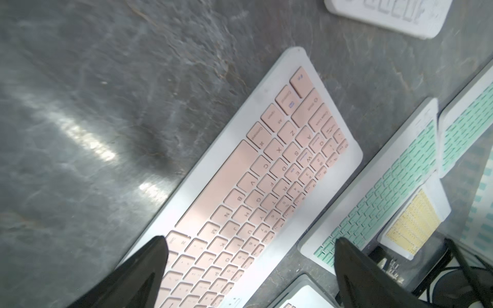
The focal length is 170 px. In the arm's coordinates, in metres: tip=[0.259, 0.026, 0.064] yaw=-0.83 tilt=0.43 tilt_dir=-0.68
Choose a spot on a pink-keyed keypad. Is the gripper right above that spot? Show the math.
Pink-keyed keypad: pixel (291, 146)
Spot straight below the gripper: (222, 192)
Offset right in the image ≈ 0.065 m
Offset up in the image ≈ 0.026 m
Image right, in the arm's axes = (cos(yaw), sin(yaw)) = (cos(-0.83), sin(-0.83)) = (0.675, -0.738)
Image up, in the arm's axes = (-sin(yaw), cos(yaw)) = (0.738, 0.675)
Move = offset right · image right + offset up · image up = 0.065 · (0.675, -0.738) + 0.026 · (0.738, 0.675) = (0.063, -0.030) m
Goal = tip + move = (0.259, 0.026) + (0.063, -0.030) = (0.322, -0.004) m
Length of the move = √(0.063² + (-0.030)²) = 0.070 m
Lined up (within 0.02 m)? 0.070 ≥ 0.02, so no
